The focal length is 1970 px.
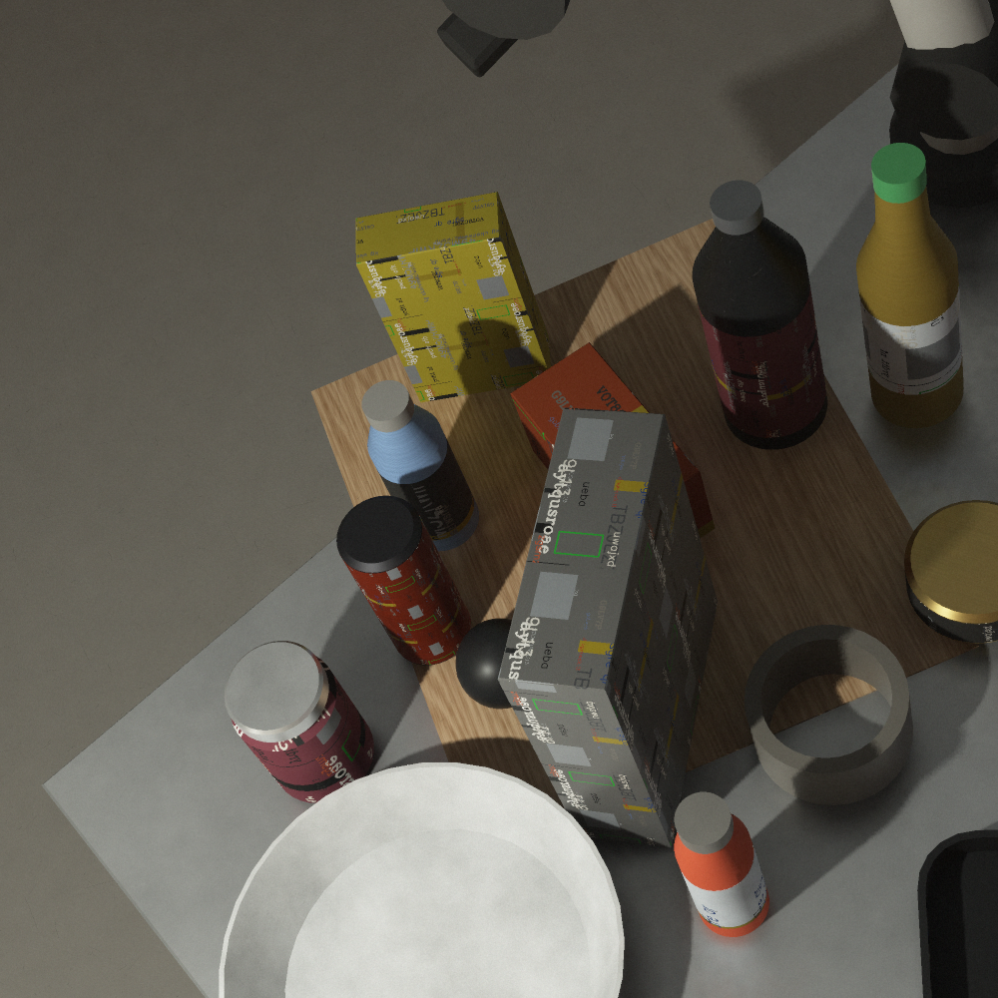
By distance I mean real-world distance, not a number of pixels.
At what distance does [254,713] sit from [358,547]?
0.115m

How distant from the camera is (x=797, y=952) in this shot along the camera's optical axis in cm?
112.6

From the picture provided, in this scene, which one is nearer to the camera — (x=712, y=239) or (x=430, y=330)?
(x=712, y=239)

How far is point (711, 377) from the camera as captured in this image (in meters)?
1.339

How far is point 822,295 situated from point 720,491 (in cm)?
16.8

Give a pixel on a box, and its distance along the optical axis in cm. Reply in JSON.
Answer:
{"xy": [453, 296], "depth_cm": 128.1}

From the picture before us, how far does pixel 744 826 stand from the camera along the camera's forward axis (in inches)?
42.14

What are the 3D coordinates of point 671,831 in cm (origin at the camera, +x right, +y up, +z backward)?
(10.2, -19.8, -116.9)

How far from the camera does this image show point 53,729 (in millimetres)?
2282

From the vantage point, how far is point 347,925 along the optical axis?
119.0 centimetres

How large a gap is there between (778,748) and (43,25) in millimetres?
2134

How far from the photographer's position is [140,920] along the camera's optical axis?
213.2cm

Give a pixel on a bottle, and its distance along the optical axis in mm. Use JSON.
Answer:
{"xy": [759, 322], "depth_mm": 1178}

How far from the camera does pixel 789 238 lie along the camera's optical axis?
117.9 cm

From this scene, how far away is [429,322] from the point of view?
1.304 m

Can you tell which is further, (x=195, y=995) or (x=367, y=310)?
(x=367, y=310)

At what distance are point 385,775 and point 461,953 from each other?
0.115 metres

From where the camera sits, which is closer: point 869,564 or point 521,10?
point 521,10

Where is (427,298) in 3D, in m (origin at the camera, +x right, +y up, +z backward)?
(-0.046, 0.130, -1.282)
